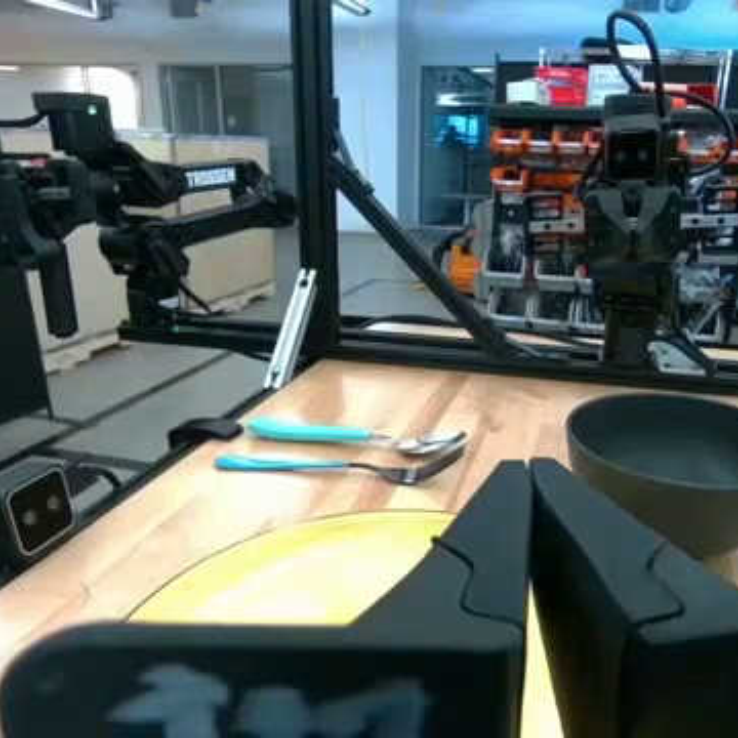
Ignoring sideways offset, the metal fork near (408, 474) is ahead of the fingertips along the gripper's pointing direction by 36 centimeters.
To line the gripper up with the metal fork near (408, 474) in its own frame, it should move 5 centimeters left and 20 centimeters down.
